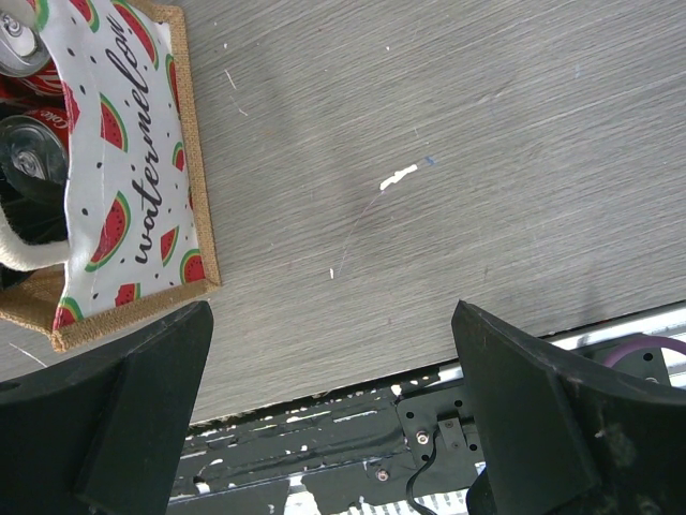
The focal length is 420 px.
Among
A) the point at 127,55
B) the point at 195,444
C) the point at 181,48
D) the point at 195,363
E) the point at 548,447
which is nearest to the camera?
the point at 548,447

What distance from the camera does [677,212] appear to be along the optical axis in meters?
0.290

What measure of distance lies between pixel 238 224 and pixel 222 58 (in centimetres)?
12.9

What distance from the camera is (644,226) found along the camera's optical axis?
295mm

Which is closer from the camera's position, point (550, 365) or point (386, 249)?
point (550, 365)

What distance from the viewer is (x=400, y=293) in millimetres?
334

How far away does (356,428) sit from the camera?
14.23 inches

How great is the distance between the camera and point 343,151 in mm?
321

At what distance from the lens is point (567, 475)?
3.02 inches

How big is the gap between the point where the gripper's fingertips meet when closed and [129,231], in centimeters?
16.1

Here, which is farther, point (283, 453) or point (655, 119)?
point (283, 453)

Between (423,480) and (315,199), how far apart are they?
0.253 m

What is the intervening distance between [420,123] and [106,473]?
28.8cm

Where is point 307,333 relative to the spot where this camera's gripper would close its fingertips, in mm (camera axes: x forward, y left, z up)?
(204, 23, -42)

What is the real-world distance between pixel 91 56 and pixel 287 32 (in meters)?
0.148

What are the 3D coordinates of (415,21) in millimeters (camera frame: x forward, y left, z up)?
(296, -55, 170)

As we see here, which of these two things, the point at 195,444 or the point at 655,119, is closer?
the point at 655,119

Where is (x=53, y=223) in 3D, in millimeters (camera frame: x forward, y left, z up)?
(232, 159, 21)

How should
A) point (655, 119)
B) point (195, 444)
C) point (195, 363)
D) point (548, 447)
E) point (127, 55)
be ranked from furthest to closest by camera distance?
1. point (195, 444)
2. point (655, 119)
3. point (127, 55)
4. point (195, 363)
5. point (548, 447)

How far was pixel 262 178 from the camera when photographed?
1.102 ft

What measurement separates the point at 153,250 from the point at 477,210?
23.3cm

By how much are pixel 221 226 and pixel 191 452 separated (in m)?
0.219

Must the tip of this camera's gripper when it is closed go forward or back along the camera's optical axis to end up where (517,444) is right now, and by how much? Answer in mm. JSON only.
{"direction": "back", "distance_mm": 51}

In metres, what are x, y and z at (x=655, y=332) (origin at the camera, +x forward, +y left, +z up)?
(0.307, -0.235, -0.051)

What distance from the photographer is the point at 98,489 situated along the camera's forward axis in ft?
0.265

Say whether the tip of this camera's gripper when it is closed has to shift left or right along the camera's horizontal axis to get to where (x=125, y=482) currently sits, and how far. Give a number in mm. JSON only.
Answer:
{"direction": "left", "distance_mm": 44}

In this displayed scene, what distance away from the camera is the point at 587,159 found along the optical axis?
11.55 inches
